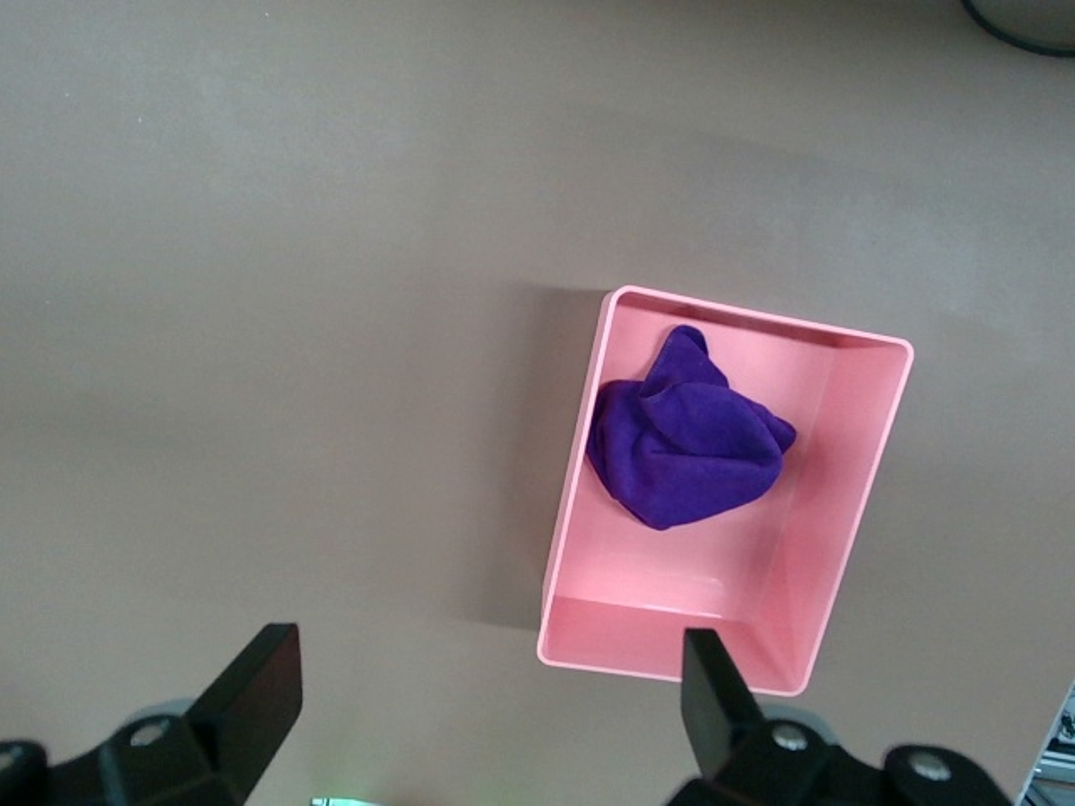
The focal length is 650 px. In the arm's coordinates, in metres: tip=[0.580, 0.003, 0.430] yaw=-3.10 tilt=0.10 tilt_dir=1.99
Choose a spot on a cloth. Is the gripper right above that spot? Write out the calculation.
Cloth: at (681, 449)
Spot straight below the gripper: (506, 371)
Offset right in the picture ≈ 0.151 m
Offset up in the picture ≈ -0.066 m
Picture right, in the arm's axes = (cos(yaw), sin(yaw)) = (cos(-3.10), sin(-3.10)) = (-0.999, -0.042)
Picture up, in the arm's axes = (-sin(yaw), cos(yaw)) = (0.042, -0.999)
Move = offset right * picture right + offset up * picture up = 0.151 * (-0.999, -0.042) + (-0.066) * (0.042, -0.999) = (-0.154, 0.060) m
Target = tip + move = (0.580, 0.003) + (-0.154, 0.060) = (0.426, 0.063) m
Length of the move = sqrt((-0.154)^2 + 0.060^2) = 0.165 m
Lined up (within 0.02 m)? 0.165 >= 0.02, so no
